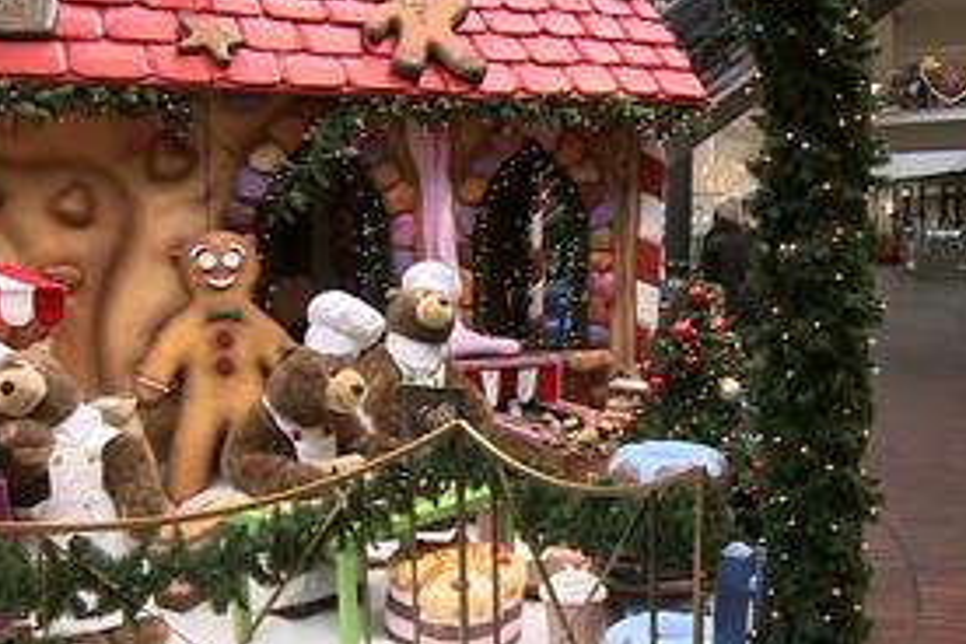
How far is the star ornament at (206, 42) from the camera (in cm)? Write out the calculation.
Edges: (178, 21), (244, 43)
True size: about 33.4 cm
Size in pixels = sqrt((244 - 178)^2 + (43 - 21)^2) = 70 px
Focal length: about 1300 px
Depth = focal length * true size / size in pixels = 1300 * 33.4 / 70 = 620.3 cm
